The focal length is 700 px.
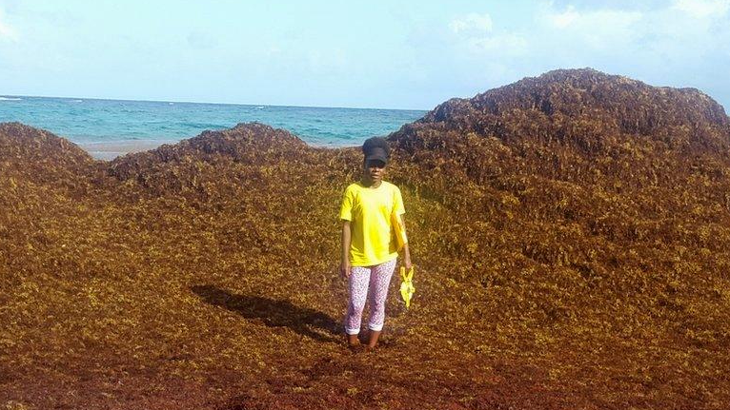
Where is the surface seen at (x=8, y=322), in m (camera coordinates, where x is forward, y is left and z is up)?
(6.33, 3.17, -1.05)

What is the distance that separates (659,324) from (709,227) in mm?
2665

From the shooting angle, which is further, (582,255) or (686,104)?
(686,104)

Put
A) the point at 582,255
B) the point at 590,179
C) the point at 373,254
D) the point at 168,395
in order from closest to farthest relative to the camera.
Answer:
1. the point at 168,395
2. the point at 373,254
3. the point at 582,255
4. the point at 590,179

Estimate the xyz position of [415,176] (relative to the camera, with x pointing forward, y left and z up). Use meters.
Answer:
(10.19, -0.75, 0.42)

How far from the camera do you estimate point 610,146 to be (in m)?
10.2

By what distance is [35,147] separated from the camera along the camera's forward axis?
11595 mm

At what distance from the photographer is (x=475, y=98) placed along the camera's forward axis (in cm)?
1209

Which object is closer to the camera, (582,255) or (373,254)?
(373,254)

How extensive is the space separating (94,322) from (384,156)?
3.06 m

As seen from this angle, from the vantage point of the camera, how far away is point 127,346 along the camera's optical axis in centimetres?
591

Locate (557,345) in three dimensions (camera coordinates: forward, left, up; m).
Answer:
(6.21, -1.72, -1.26)

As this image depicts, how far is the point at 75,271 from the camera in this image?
7656 mm

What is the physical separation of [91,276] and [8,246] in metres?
1.15

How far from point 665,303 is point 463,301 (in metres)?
2.12

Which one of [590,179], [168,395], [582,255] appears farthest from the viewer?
[590,179]

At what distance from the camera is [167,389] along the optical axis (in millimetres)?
4974

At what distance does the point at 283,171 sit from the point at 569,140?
14.5ft

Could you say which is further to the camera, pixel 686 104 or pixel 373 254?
pixel 686 104

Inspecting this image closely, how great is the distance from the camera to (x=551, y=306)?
7.16 meters

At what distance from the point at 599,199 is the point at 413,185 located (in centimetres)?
258

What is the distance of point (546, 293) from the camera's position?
748cm

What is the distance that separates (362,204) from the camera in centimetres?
580
